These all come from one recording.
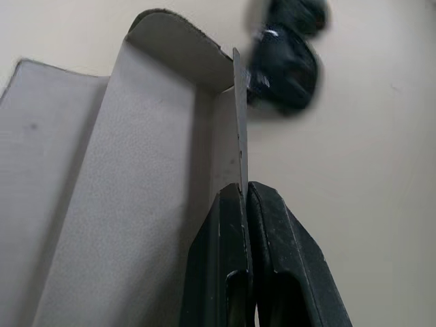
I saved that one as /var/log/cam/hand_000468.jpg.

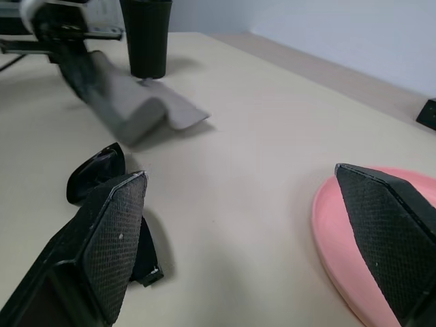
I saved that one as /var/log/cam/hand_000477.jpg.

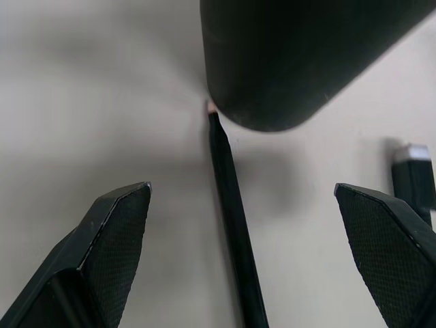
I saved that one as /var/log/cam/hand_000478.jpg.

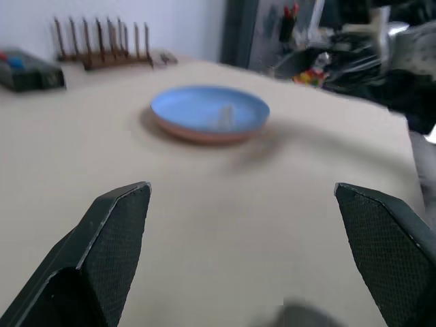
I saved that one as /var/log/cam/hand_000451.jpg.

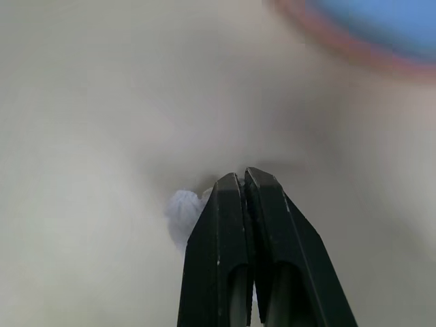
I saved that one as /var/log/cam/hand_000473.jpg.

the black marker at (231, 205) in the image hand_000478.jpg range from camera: 119 mm
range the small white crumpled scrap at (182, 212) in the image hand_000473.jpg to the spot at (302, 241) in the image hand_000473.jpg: 64 mm
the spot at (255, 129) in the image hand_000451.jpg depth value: 403 mm
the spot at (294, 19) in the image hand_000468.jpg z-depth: 186 mm
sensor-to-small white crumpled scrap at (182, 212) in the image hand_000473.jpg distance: 116 mm
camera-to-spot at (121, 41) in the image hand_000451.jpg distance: 791 mm
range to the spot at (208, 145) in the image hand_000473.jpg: 129 mm
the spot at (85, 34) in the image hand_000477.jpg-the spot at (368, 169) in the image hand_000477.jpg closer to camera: the spot at (368, 169) in the image hand_000477.jpg
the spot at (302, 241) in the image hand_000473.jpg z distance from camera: 62 mm
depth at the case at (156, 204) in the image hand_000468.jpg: 102 mm
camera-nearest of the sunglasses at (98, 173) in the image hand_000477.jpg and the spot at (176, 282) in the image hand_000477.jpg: the spot at (176, 282) in the image hand_000477.jpg
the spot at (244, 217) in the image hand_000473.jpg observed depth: 74 mm
